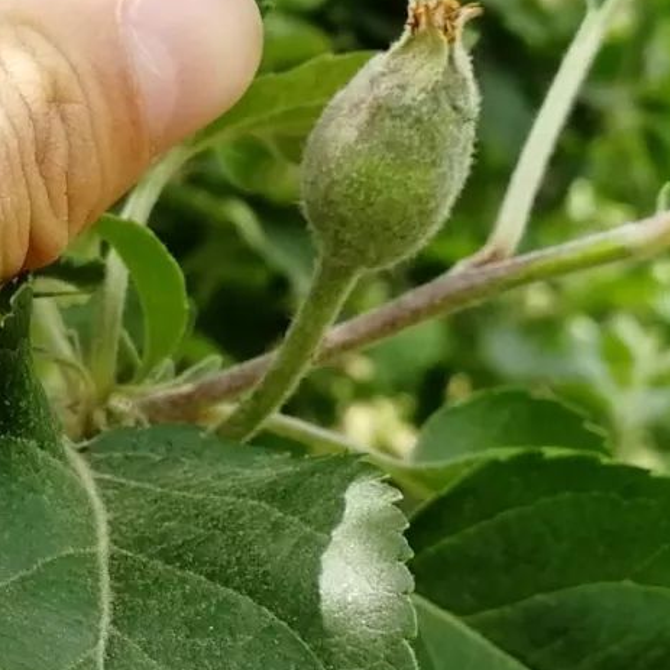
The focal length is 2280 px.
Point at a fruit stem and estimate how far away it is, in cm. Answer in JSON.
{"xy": [293, 349], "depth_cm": 24.8}
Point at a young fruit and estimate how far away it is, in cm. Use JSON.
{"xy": [395, 141], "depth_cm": 23.5}
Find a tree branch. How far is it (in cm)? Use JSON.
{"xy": [517, 277], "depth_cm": 25.9}
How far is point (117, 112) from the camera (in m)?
0.231
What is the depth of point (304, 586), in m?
0.216
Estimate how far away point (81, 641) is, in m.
0.208
